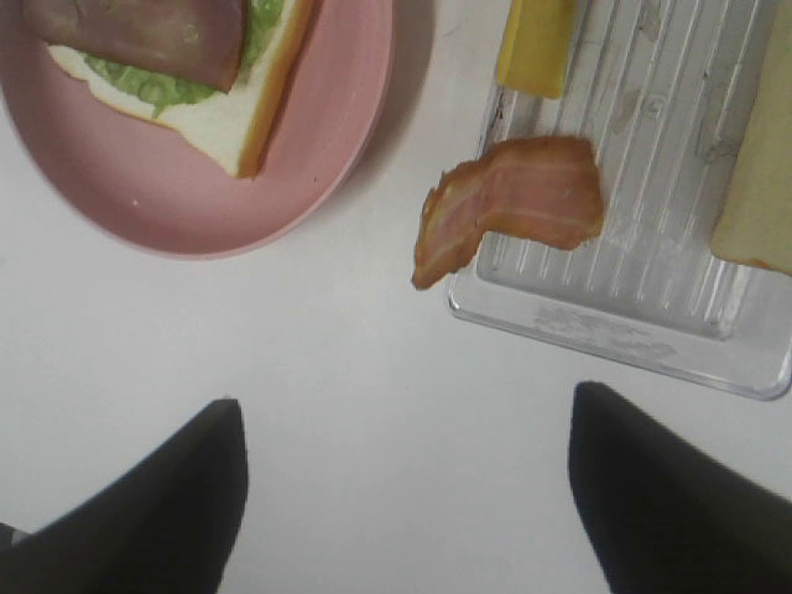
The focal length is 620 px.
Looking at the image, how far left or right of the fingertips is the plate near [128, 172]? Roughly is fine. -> 138 millimetres to the left
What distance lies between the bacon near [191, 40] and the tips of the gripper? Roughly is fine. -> 228 millimetres
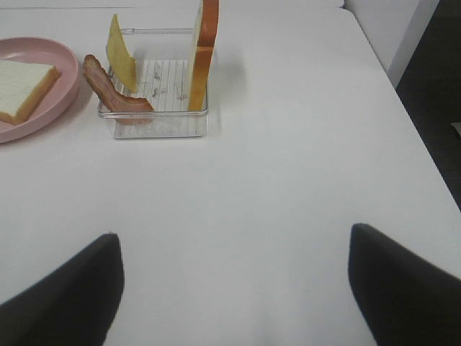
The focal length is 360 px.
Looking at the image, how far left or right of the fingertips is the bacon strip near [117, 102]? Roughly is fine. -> 132 millimetres to the left
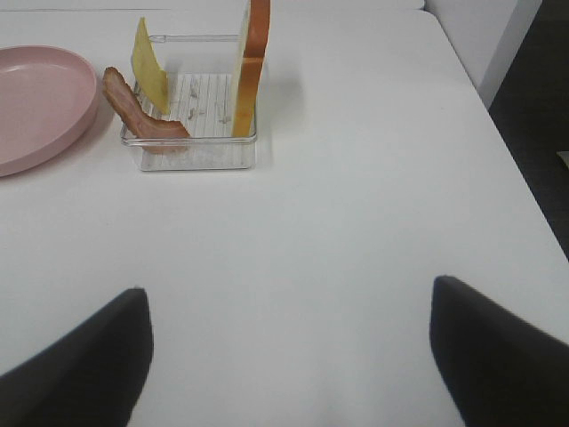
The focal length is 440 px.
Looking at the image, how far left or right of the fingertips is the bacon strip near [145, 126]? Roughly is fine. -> 132 millimetres to the left
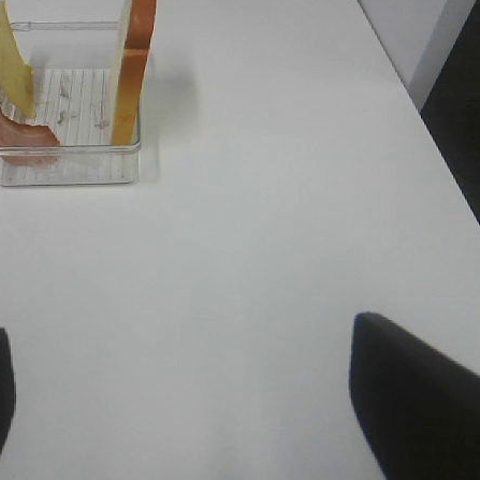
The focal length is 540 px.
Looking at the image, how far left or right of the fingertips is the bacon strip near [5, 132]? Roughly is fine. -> 132 millimetres to the left
